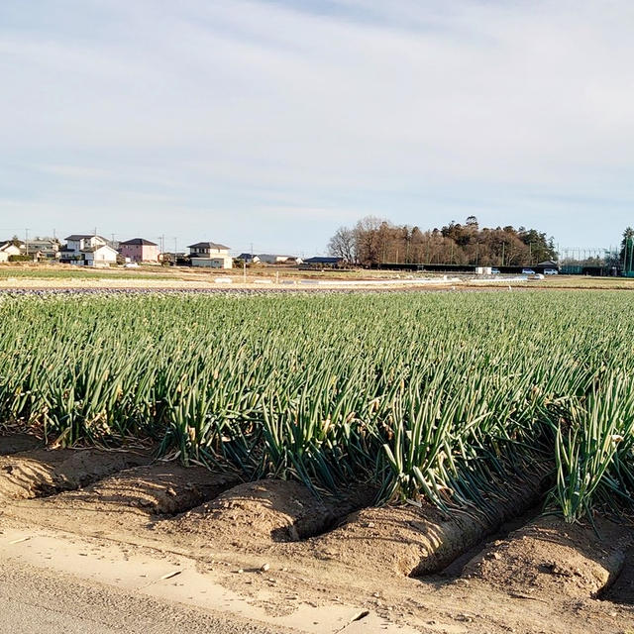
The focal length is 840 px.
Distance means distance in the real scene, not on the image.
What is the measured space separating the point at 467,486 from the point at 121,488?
213cm

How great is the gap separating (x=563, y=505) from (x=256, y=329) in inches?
285

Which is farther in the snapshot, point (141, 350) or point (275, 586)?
point (141, 350)

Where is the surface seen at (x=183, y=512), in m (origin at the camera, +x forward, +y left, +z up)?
(5.18, 0.82, -1.21)

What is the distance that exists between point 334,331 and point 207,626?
8.12 meters

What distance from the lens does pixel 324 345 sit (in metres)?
9.50

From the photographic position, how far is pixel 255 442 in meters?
5.88

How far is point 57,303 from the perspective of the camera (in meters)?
16.6

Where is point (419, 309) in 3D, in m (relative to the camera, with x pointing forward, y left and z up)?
(18.00, -2.20, 0.16)

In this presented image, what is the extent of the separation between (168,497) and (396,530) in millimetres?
1536

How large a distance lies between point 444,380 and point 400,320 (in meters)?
7.45

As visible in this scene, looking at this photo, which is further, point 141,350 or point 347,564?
point 141,350

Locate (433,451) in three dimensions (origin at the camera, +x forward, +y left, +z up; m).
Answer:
(4.90, -0.68, -0.78)

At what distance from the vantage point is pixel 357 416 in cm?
582

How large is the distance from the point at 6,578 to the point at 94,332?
19.1 feet

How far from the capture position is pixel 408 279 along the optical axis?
64.4 meters

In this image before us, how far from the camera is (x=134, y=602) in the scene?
3648mm

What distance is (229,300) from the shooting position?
1947 centimetres

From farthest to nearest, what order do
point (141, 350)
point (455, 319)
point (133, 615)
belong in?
point (455, 319) → point (141, 350) → point (133, 615)

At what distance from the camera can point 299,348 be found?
8.81 metres

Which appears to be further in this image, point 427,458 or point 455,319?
point 455,319

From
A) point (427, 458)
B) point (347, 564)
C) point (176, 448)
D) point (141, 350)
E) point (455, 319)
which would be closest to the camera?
point (347, 564)

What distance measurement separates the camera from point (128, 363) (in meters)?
6.87
